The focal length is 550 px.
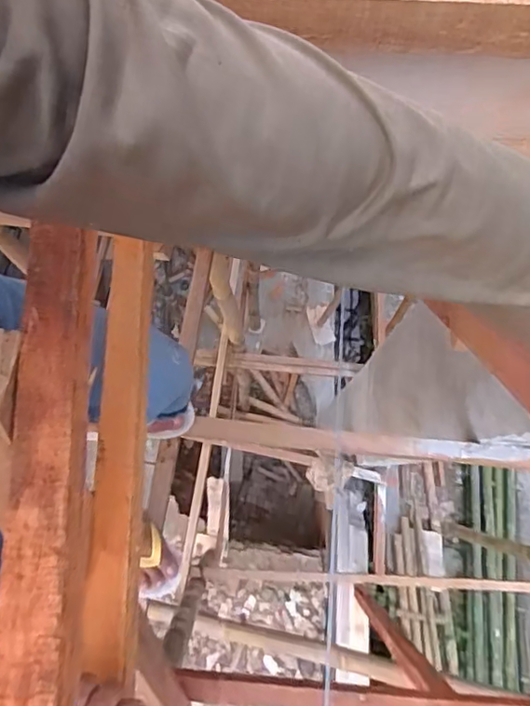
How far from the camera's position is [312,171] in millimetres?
201

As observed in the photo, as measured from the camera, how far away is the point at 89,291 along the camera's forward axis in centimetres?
37.9

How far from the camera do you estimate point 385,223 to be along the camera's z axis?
0.23 m

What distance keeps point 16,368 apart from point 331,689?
1.25m

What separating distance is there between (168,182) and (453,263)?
136 mm

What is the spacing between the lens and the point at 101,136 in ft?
0.55

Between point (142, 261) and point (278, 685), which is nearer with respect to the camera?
point (142, 261)

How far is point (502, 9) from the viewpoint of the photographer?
1.076 feet

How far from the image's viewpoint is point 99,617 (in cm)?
53.5

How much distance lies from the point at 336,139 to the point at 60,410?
238 millimetres

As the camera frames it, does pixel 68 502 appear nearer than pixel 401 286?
No

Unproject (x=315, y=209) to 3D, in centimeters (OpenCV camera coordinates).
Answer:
(2.0, -6.0, 21.3)

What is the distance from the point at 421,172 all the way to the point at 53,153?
0.14 metres

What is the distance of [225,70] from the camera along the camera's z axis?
17.9 centimetres

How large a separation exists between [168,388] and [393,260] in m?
0.63

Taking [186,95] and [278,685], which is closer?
[186,95]

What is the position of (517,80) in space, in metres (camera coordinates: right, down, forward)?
(0.233, -0.250, 0.453)

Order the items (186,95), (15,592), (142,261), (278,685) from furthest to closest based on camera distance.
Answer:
(278,685) → (142,261) → (15,592) → (186,95)

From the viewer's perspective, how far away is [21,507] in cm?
33.8

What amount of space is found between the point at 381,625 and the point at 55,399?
2.46 meters

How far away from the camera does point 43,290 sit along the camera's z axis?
1.184ft

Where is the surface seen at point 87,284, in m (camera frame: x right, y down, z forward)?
(-0.120, -0.052, 0.375)

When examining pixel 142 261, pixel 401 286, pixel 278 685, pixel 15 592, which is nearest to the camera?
pixel 401 286
